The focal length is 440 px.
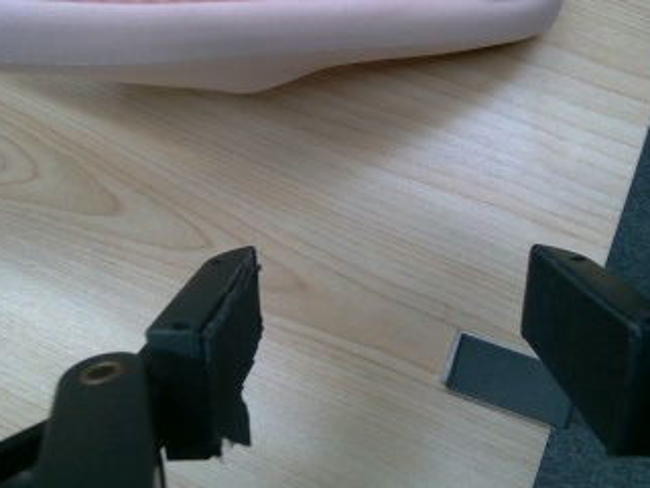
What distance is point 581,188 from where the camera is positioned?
6.41 inches

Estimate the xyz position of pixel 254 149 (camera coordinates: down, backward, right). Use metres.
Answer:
(-0.037, -0.176, -0.027)

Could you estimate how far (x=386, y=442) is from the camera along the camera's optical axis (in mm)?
153

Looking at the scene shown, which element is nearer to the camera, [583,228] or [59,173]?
[583,228]

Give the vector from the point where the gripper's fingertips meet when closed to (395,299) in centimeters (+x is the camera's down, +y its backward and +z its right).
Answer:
(1.4, -5.0, 0.9)

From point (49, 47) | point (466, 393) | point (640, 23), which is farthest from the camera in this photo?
point (640, 23)

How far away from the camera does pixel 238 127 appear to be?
179 millimetres

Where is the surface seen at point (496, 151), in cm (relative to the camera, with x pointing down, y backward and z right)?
(-3.6, -16.8, 6.7)

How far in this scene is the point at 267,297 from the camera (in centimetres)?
16.6

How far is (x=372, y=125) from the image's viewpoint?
0.174 metres

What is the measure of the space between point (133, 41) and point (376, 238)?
0.099 meters

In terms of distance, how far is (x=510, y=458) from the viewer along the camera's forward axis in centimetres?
14.9

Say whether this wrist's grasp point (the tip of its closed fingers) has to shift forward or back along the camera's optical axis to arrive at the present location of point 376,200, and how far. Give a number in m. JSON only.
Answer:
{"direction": "forward", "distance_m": 0.057}

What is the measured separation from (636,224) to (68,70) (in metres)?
0.931

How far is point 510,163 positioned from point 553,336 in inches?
3.88

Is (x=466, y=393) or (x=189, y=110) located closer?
(x=466, y=393)

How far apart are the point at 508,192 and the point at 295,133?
3.39 inches

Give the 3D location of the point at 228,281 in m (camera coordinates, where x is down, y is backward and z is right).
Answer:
(0.007, -0.086, -0.018)

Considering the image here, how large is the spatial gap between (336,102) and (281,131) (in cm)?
2.5

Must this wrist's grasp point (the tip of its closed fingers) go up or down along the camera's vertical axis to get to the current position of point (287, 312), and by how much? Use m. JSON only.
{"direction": "down", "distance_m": 0.019}

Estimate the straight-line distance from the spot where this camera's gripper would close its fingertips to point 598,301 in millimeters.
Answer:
50

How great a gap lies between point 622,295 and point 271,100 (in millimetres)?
146

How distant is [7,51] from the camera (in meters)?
0.102

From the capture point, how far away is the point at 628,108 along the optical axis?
166 mm

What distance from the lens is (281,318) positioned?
6.45 inches

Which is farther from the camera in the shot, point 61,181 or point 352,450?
point 61,181

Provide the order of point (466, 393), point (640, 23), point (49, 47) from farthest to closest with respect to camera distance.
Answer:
point (640, 23) → point (466, 393) → point (49, 47)
